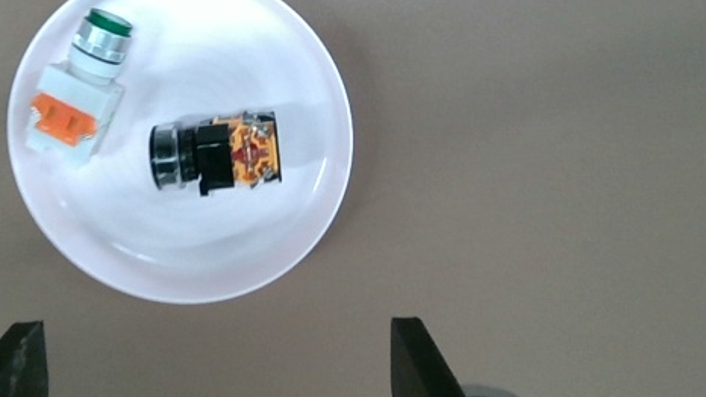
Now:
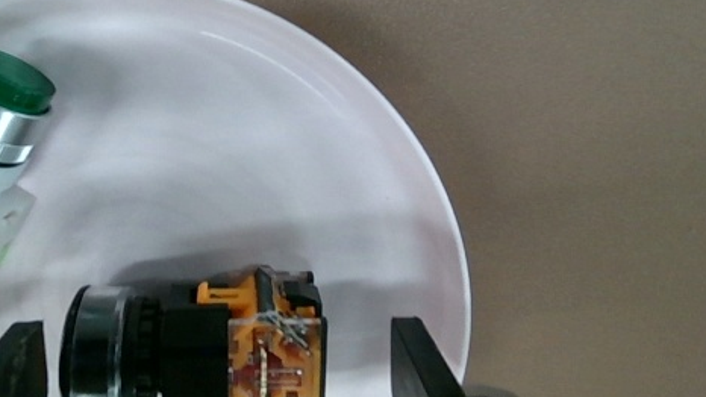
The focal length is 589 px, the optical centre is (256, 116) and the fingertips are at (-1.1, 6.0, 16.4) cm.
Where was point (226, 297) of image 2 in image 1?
[227, 121]
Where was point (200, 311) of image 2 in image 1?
[214, 126]
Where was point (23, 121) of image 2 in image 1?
[120, 40]
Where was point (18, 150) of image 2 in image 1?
[119, 55]
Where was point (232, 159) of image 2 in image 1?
[226, 55]
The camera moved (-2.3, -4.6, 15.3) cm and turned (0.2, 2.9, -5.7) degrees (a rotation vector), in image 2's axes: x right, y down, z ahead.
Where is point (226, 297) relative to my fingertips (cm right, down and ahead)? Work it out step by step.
In image 1: (227, 121)
Lens distortion: small
With the camera's turn undone = (227, 121) rotated by (-0.2, -2.9, 5.7) degrees = (197, 119)
Disparity in y = 119 - 297 = -178 px
Pixels from centre = 119 - 116 = 3 px
Depth = (focal length * move down - pixels from centre * move ahead) / disparity = (589 * (-4.6) - 3 * 15.3) / (-178) = (-2709.4 - 45.9) / (-178) = -2755.3 / (-178) = 15.5 cm
Right of the camera = (x - centre x) * depth / focal length = (226 - 256) * 15.5 / 589 = -0.8 cm
Down from the camera = (y - centre y) * depth / focal length = (297 - 116) * 15.5 / 589 = 4.8 cm
Offset = (right, down, depth) - fingertips = (-0.8, 4.8, 15.5) - (-1.1, 6.0, 16.4) = (0.3, -1.2, -0.9) cm
Would closing now pinch that exact spot? maybe
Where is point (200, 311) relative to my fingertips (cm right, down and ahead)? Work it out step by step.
In image 1: (214, 126)
Lens distortion: small
With the camera's turn undone = (214, 126) rotated by (-0.2, -2.9, 5.7) degrees = (183, 122)
Disparity in y = 122 - 311 = -189 px
Pixels from centre = 122 - 116 = 6 px
Depth = (focal length * move down - pixels from centre * move ahead) / disparity = (589 * (-4.6) - 6 * 15.3) / (-189) = (-2709.4 - 91.8) / (-189) = -2801.2 / (-189) = 14.8 cm
Right of the camera = (x - centre x) * depth / focal length = (200 - 256) * 14.8 / 589 = -1.4 cm
Down from the camera = (y - centre y) * depth / focal length = (311 - 116) * 14.8 / 589 = 4.9 cm
Offset = (right, down, depth) - fingertips = (-1.4, 4.9, 14.8) - (-1.1, 6.0, 16.4) = (-0.3, -1.1, -1.6) cm
Would closing now pinch that exact spot? maybe
